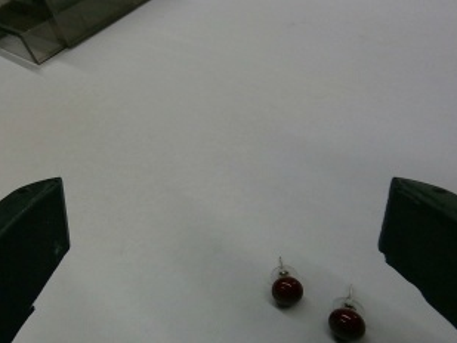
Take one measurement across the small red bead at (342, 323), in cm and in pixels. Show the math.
Physical span ≈ 1.2 cm
Edges: (329, 323), (364, 323)
Span in the image = 364 − 329 = 35 px
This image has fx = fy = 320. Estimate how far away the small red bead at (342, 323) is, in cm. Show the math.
Depth = focal length × physical span ÷ span in the image = 320 × 1.2 ÷ 35 = 11.0 cm
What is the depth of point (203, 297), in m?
0.13
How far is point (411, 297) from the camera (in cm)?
11.6
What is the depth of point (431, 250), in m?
0.07
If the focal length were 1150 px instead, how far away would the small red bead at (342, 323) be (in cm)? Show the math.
Depth = focal length × physical span ÷ span in the image = 1150 × 1.2 ÷ 35 = 39.4 cm
